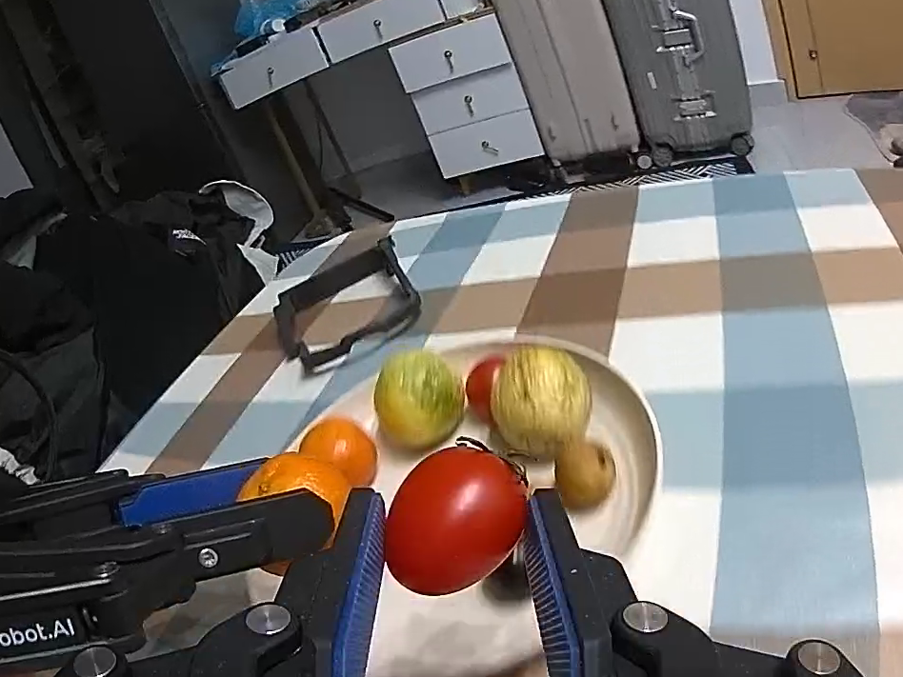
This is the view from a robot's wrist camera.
A person faces the camera. To push the brown fruit at column 586, row 466 toward the green-yellow fruit at column 416, row 397, which way should they slide it, their left or right?
1) left
2) right
2

Which way would a fan aimed from the brown fruit at column 586, row 466 at the green-yellow fruit at column 416, row 397 push the air, left or right as seen by the camera?
1) right
2) left
2

